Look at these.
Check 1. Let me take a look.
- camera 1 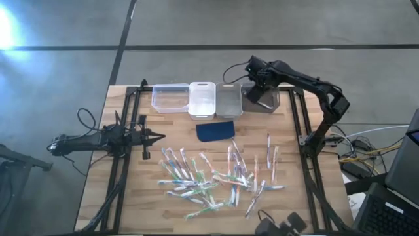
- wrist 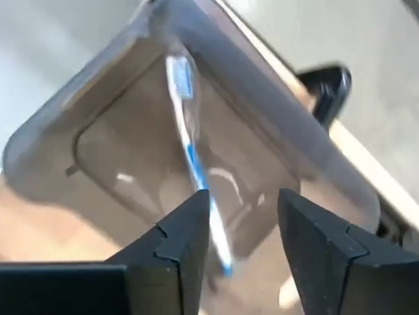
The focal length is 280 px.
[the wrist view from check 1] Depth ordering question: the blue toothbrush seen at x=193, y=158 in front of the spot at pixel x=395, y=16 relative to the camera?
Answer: Yes
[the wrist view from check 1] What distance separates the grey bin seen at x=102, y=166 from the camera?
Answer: 22.0 centimetres
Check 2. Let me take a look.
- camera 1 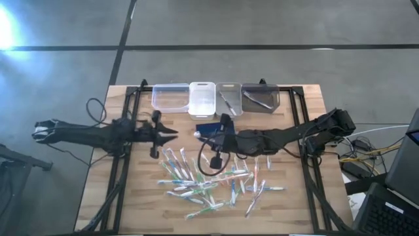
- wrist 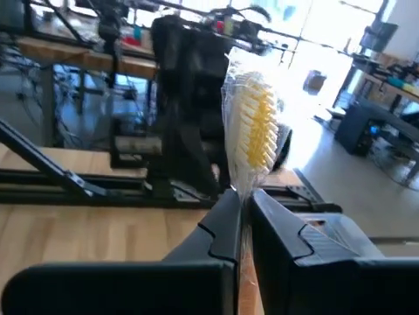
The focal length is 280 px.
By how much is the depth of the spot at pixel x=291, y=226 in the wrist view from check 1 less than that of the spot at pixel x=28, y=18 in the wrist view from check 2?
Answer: 136.8 centimetres
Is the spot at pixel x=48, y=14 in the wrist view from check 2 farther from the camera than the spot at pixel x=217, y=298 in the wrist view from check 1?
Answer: Yes
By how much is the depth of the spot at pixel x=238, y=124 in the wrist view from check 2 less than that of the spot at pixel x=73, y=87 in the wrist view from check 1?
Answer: 4.3 centimetres
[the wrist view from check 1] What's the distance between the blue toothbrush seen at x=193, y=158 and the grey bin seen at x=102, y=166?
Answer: 7.0 centimetres
